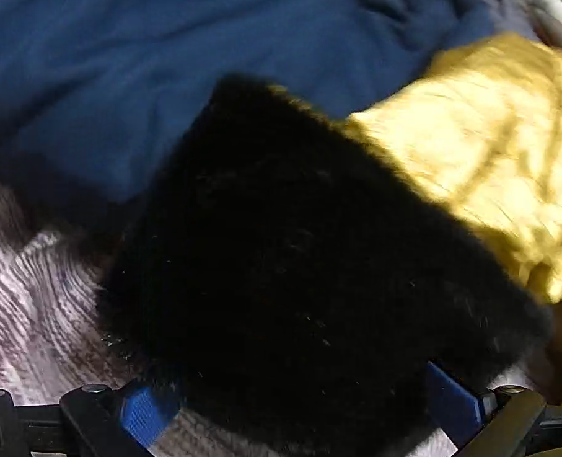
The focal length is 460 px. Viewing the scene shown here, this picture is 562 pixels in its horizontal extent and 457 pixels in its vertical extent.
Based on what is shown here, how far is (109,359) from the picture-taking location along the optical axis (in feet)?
0.569

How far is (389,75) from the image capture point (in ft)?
0.834

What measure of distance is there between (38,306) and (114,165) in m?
0.062

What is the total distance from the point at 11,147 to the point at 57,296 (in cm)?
6.2

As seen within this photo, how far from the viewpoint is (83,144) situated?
0.162 metres

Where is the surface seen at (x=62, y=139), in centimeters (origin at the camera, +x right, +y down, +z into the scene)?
(-8.3, -3.4, 16.0)

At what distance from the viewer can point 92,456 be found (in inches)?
2.83

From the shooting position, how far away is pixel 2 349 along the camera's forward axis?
0.478ft

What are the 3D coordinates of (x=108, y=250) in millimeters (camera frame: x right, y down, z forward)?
(-76, 9, 195)

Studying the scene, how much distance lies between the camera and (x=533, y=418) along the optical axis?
0.078m

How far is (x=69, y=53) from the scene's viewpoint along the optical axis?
153 millimetres

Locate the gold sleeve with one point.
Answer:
(533, 166)

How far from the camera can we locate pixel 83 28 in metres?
0.159

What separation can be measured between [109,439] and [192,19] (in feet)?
0.598

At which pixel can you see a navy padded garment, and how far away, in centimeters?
(69,17), 15.6 centimeters

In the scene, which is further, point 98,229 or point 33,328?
point 98,229
